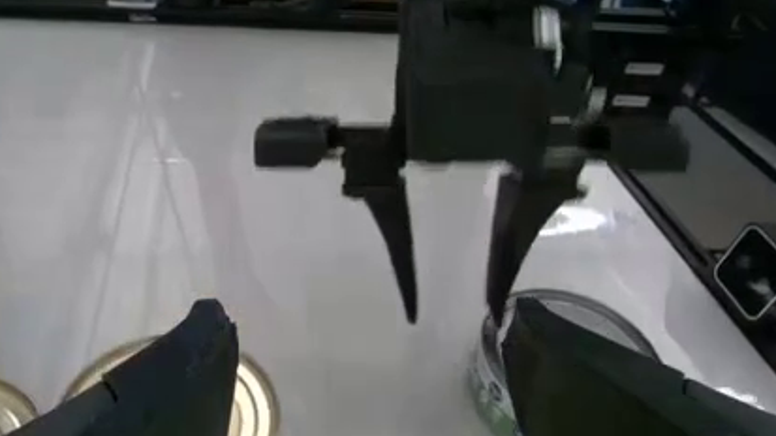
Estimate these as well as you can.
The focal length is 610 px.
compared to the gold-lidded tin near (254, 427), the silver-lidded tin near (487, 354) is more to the right in this shot.
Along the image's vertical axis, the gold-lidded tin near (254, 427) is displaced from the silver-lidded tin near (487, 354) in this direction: down.
